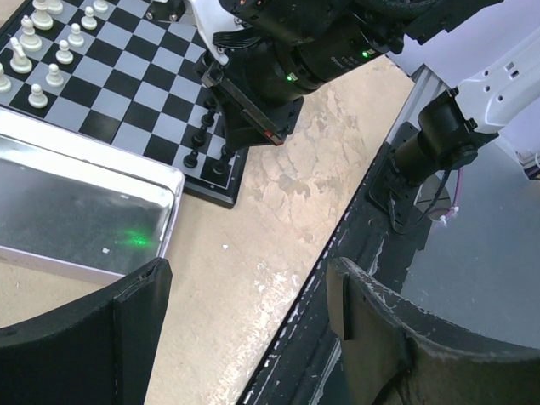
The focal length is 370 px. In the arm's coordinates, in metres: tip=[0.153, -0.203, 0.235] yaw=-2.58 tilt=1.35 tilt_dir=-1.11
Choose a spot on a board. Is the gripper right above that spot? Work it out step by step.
Board: pixel (127, 100)
Going straight down, the gripper lands at: (161, 340)
Offset right in the image ≈ -0.073 m
Offset up in the image ≈ 0.240 m
Image right, in the arm's axes = (cos(yaw), sin(yaw)) = (cos(-2.58), sin(-2.58)) = (-0.846, -0.533)
Image up, in the arm's axes = (-sin(yaw), cos(yaw)) = (0.533, -0.846)
Move = offset right × image right + offset up × image up = -0.073 × (-0.846, -0.533) + 0.240 × (0.533, -0.846) = (0.190, -0.164) m
Goal = tip + move = (0.153, -0.203) + (0.190, -0.164) = (0.343, -0.367) m
Distance to move = √(0.190² + (-0.164)²) = 0.251 m
Lined up (within 0.02 m)? 0.251 ≥ 0.02, so no
